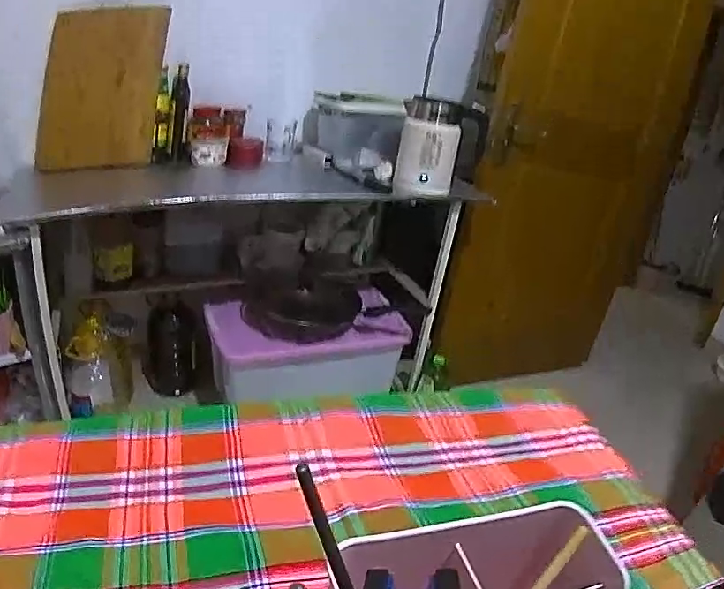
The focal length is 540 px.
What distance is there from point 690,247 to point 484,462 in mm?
3802

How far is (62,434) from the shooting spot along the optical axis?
0.460 m

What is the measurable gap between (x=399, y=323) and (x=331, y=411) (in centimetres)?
101.2

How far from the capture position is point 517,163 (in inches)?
60.12

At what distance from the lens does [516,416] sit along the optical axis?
585 mm

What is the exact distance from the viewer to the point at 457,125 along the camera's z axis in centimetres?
129.6

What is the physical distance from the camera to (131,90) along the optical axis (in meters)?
1.280

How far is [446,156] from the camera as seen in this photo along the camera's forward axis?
130.9 cm

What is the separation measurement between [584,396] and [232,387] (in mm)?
1373

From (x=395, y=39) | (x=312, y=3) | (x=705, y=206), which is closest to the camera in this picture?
(x=312, y=3)

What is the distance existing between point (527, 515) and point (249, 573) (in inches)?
7.92

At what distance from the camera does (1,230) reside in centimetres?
93.7

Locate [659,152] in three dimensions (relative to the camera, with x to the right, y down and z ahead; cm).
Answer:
(105.9, -59.7, 177.0)

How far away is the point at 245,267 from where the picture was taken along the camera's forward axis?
155.0 cm

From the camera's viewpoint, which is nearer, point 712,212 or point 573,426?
point 573,426

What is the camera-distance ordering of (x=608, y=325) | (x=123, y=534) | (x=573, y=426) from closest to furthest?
(x=123, y=534) < (x=573, y=426) < (x=608, y=325)

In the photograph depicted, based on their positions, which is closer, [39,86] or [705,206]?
[39,86]

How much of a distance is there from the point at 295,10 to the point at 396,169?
592mm

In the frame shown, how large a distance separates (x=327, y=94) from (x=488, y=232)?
62.2cm

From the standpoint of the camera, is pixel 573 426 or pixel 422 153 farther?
pixel 422 153

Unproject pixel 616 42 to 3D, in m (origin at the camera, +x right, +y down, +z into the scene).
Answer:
(0.746, -0.852, 1.457)

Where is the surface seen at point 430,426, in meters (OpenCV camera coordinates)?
(0.071, 0.137, 0.548)

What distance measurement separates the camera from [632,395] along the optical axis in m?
2.065
